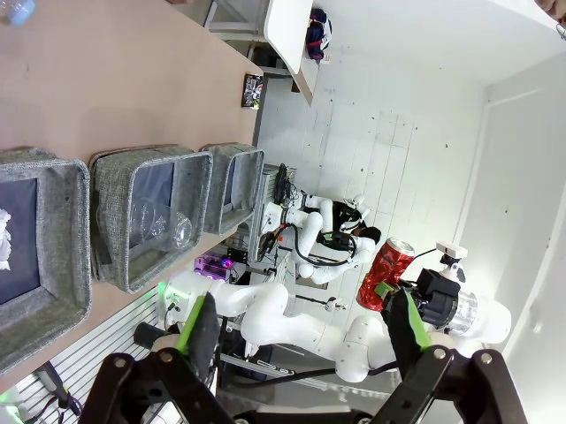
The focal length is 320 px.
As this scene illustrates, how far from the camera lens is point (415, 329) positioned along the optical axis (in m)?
0.110

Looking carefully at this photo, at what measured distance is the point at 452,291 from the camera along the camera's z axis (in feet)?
1.591

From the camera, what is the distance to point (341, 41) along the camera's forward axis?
9.534 ft

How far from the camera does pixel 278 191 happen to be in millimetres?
2169

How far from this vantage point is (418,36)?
226.0 centimetres

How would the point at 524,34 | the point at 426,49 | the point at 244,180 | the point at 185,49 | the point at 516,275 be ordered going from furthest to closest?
the point at 426,49 > the point at 516,275 > the point at 524,34 > the point at 244,180 > the point at 185,49

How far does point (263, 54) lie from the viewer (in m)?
3.144

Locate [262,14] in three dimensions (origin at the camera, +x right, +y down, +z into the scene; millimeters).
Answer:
(-85, -750, 1030)

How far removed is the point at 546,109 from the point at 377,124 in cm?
183.1

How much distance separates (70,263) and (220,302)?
25.52 inches

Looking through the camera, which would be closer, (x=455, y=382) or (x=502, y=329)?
(x=455, y=382)

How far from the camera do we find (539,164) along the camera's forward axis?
185.9 centimetres

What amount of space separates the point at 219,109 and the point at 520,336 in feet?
7.870

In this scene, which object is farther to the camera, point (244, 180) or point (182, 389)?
point (244, 180)

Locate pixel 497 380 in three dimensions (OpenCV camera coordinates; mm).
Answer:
(68, 52, 77)

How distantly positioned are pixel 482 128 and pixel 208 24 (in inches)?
114.60

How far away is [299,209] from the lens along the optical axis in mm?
2204

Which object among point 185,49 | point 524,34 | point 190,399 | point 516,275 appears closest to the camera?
point 190,399

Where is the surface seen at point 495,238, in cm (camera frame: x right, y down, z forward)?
(189.4, 19.5, 246.1)

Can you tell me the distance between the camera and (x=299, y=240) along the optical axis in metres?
2.063

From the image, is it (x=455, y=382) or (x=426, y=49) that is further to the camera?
(x=426, y=49)

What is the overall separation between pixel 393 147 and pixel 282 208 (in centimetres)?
177.7

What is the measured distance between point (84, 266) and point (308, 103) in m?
3.214
